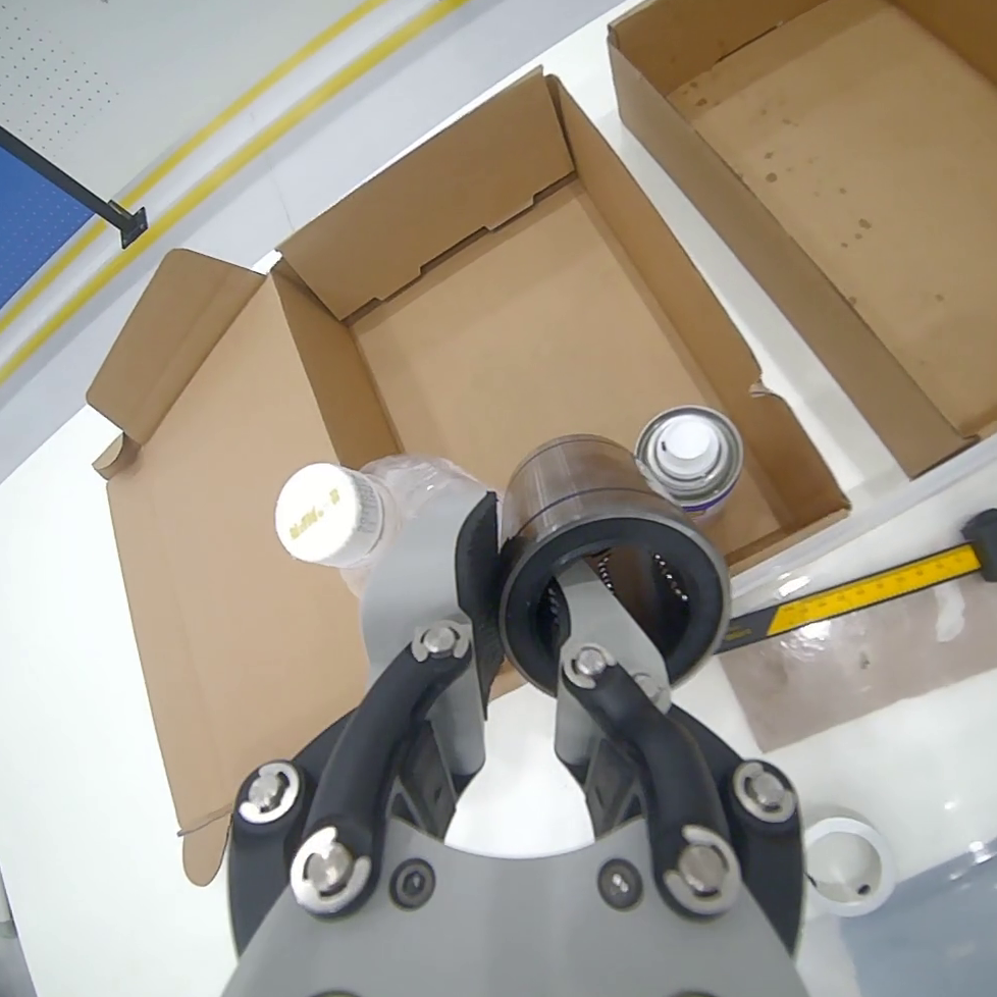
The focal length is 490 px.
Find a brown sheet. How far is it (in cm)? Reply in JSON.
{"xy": [934, 647], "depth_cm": 24.5}
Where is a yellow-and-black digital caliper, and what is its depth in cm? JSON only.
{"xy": [934, 571], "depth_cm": 24.3}
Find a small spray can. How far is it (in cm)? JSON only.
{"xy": [690, 456], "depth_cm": 18.1}
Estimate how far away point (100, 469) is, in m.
0.412
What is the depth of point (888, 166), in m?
0.283
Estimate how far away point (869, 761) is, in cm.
24.8
